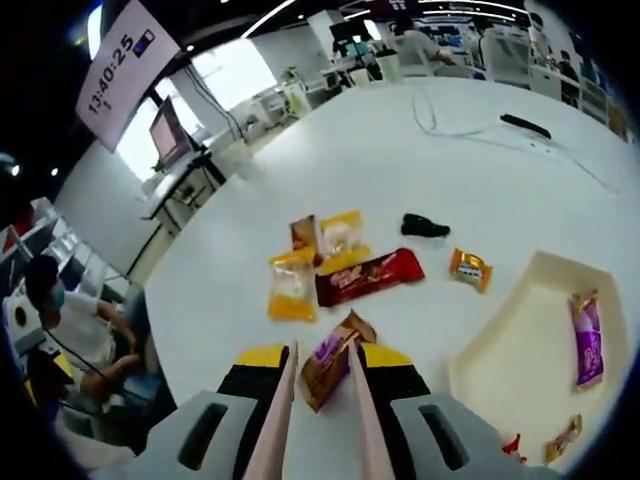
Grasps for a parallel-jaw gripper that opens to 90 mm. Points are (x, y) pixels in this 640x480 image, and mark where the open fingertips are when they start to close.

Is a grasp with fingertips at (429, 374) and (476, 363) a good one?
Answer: Yes

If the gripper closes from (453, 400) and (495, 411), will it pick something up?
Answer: No

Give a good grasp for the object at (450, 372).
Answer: [[432, 367], [470, 373]]

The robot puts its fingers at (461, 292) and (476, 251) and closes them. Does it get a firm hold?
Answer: Yes

